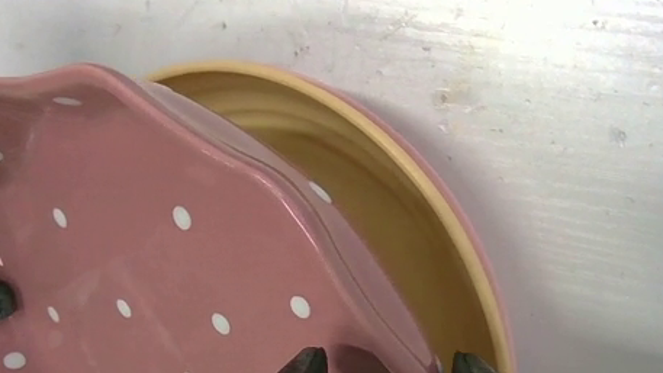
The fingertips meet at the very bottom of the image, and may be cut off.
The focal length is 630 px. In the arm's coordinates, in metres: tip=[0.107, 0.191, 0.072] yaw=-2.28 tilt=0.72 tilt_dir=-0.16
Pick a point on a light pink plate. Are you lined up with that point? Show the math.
Light pink plate: at (187, 264)
Spot straight below the gripper: (386, 359)
Error right in the image ≈ -0.062 m
Error up in the image ≈ 0.015 m
Image right, in the arm's axes = (cos(yaw), sin(yaw)) = (cos(-2.28), sin(-2.28)) = (-0.651, -0.759)
Image up, in the arm's axes = (-sin(yaw), cos(yaw)) = (0.759, -0.651)
Move = error right · image right + error up · image up = -0.062 · (-0.651, -0.759) + 0.015 · (0.759, -0.651) = (0.052, 0.037) m
New position = tip + move = (0.107, 0.191) + (0.052, 0.037) = (0.159, 0.228) m
Distance to move = √(0.052² + 0.037²) = 0.064 m
Lined up (within 0.02 m)? 0.064 ≥ 0.02, so no
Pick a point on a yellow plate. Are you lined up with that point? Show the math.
Yellow plate: at (302, 119)
Spot straight below the gripper: (386, 359)
Error right in the image ≈ -0.063 m
Error up in the image ≈ 0.053 m
Image right, in the arm's axes = (cos(yaw), sin(yaw)) = (cos(-2.28), sin(-2.28)) = (-0.651, -0.759)
Image up, in the arm's axes = (-sin(yaw), cos(yaw)) = (0.759, -0.651)
Move = error right · image right + error up · image up = -0.063 · (-0.651, -0.759) + 0.053 · (0.759, -0.651) = (0.081, 0.013) m
New position = tip + move = (0.107, 0.191) + (0.081, 0.013) = (0.188, 0.204) m
Distance to move = √(0.081² + 0.013²) = 0.082 m
Lined up (within 0.02 m)? 0.082 ≥ 0.02, so no
